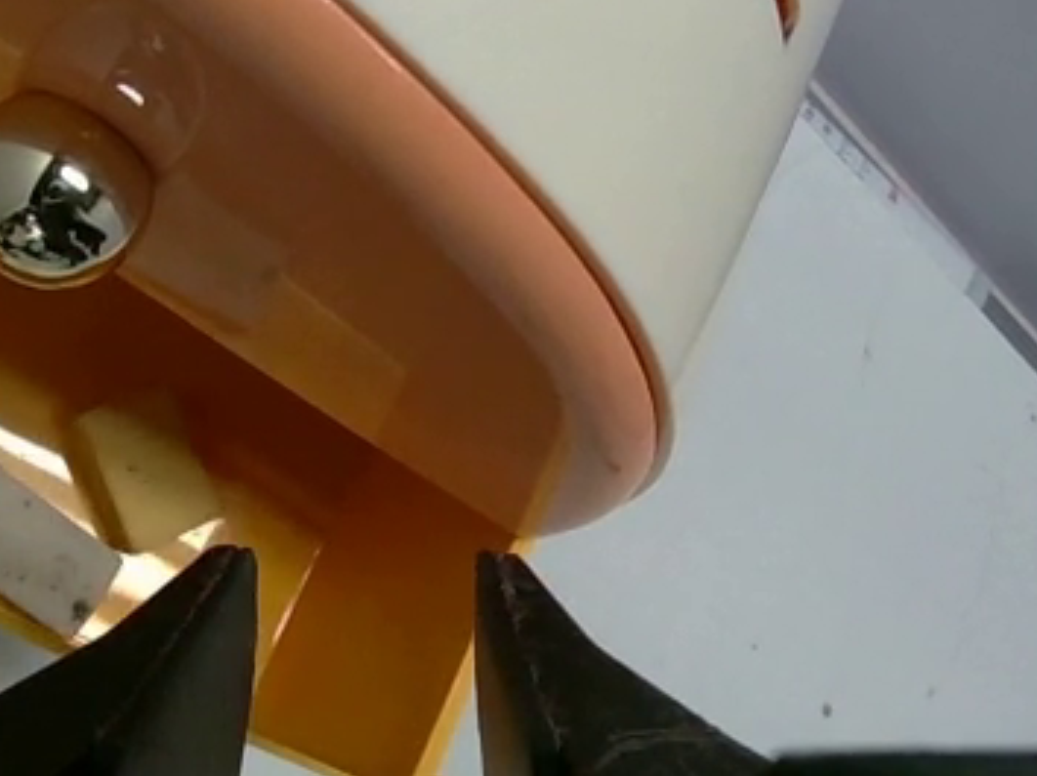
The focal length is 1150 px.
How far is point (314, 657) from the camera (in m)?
0.249
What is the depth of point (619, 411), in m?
0.146
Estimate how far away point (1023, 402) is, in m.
0.592
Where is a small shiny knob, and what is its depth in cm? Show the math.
Position in the image: (51, 185)
Opposite edges: (0, 267), (99, 118)
Apparent size = √((99 - 0)² + (267 - 118)²) = 179 px
Actual size ≈ 2.2 cm
Depth = focal length × actual size / apparent size = 1150 × 2.2 / 179 = 14.1 cm
